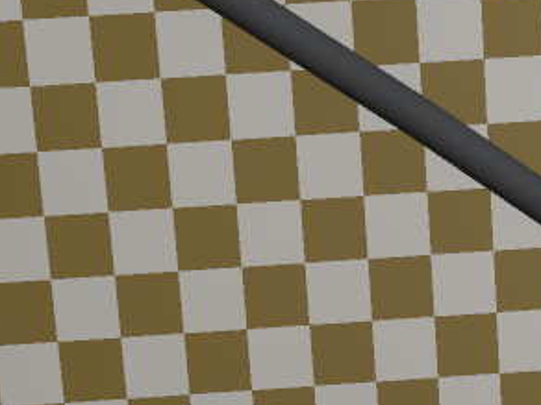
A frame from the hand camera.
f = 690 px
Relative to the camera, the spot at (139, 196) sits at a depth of 0.104m.
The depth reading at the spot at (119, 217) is 0.104m.
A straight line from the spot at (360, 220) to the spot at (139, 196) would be 0.032m long.
